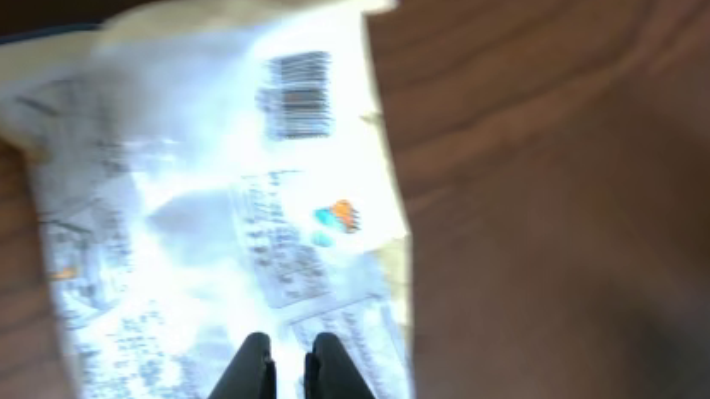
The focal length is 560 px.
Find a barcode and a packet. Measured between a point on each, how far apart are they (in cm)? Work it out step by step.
Barcode: pixel (299, 111), depth ≈ 15.6 cm
Packet: pixel (188, 115), depth ≈ 14.7 cm
Gap in the image plane ≈ 3.0 cm
Depth gap = 15.6 − 14.7 = 0.9 cm
Straight-line distance = √(gap in the image plane² + depth gap²) = √(3.0² + 0.9²) = 3.1 cm
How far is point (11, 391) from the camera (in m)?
0.177
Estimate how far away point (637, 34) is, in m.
0.281
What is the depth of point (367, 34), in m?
0.227
